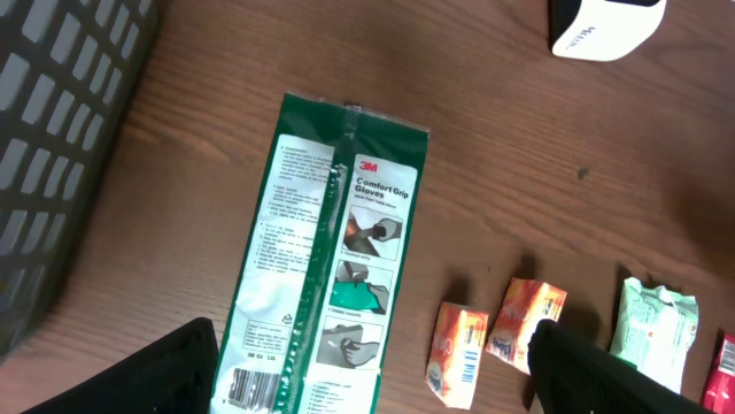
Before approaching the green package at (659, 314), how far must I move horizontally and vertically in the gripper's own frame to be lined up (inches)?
The in-plane displacement from the gripper axis to the green package at (659, 314) amounts to 11.0 inches right and 6.9 inches down.
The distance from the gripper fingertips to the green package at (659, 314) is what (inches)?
The green package at (659, 314) lies roughly 15.2 inches from the fingertips.
